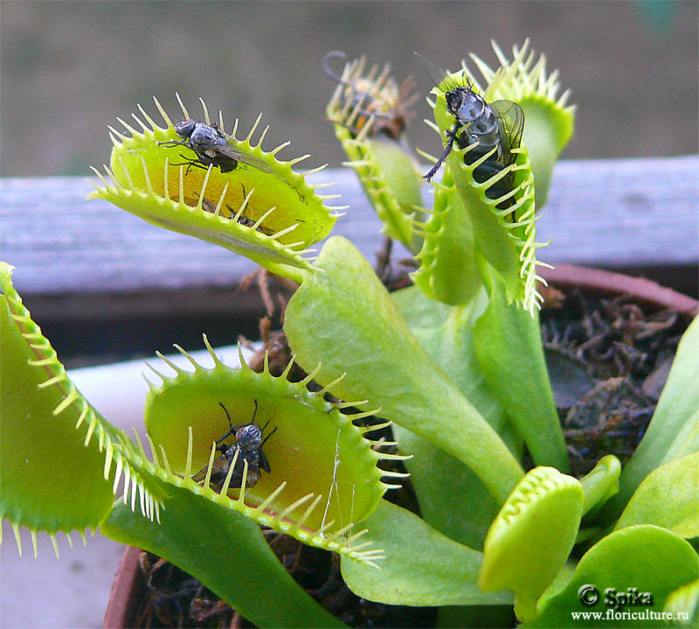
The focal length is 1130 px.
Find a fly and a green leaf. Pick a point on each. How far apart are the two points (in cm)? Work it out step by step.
Fly: pixel (479, 129), depth ≈ 9.7 cm
Green leaf: pixel (386, 363), depth ≈ 10.5 cm
Difference across the image ≈ 2.2 cm
Depth difference = 10.5 - 9.7 = 0.8 cm
Straight-line distance = sqrt(difference across the image^2 + depth difference^2) = sqrt(2.2^2 + 0.8^2) = 2.3 cm
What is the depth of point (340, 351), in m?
0.103
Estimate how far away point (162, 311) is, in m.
0.156
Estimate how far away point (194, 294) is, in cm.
15.6
